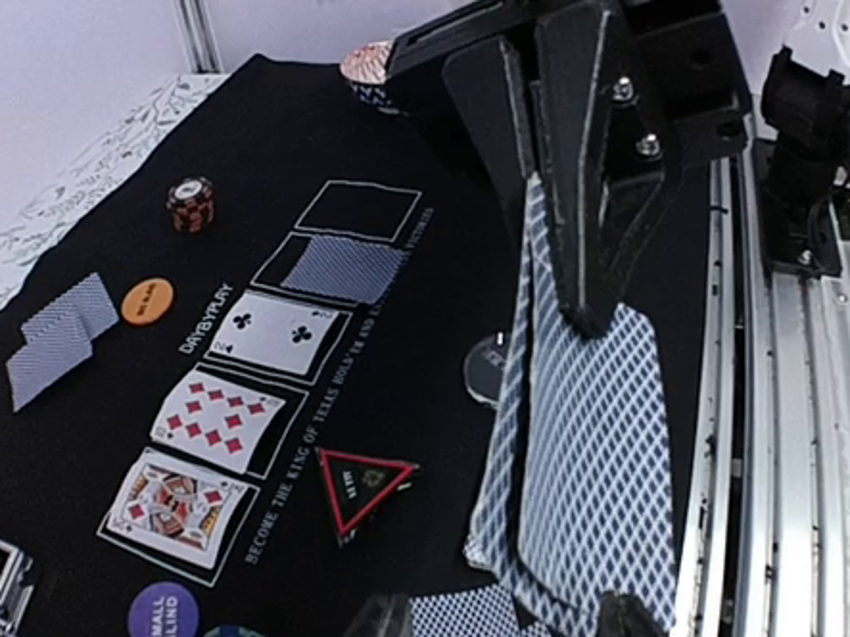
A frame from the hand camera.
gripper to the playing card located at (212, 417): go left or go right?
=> Left
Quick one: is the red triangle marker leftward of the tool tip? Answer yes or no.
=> Yes
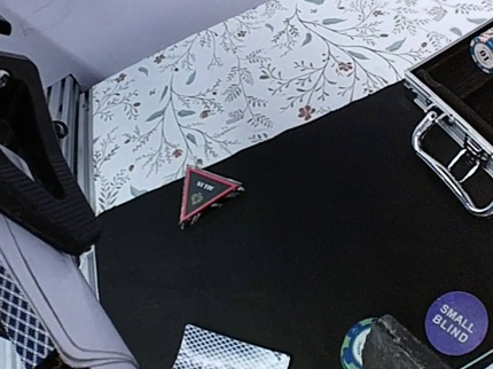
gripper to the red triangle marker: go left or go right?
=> Left
